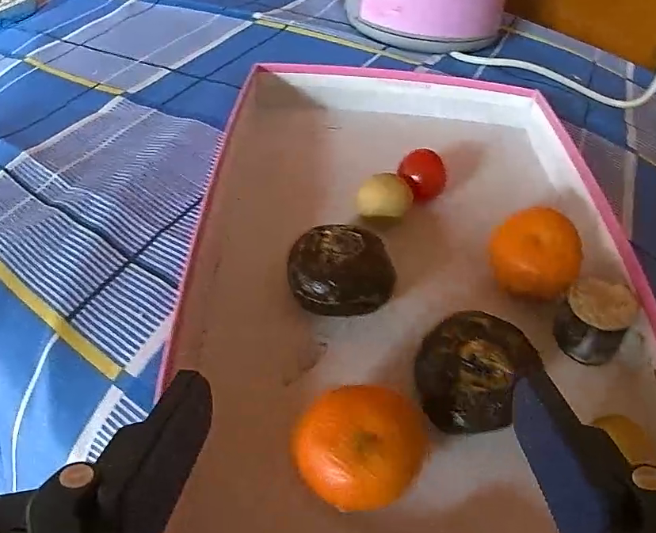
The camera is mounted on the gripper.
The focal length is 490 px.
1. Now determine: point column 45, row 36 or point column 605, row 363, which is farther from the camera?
Point column 45, row 36.
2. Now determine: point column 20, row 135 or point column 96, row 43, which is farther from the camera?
Point column 96, row 43.
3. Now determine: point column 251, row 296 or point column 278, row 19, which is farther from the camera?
Point column 278, row 19.
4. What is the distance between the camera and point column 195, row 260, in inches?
Around 7.3 in.
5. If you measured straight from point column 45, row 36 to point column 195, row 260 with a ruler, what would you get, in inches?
Around 16.4 in.
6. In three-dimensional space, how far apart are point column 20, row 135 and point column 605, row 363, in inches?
Around 15.0 in.
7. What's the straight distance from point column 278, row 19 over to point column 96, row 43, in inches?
Around 7.0 in.
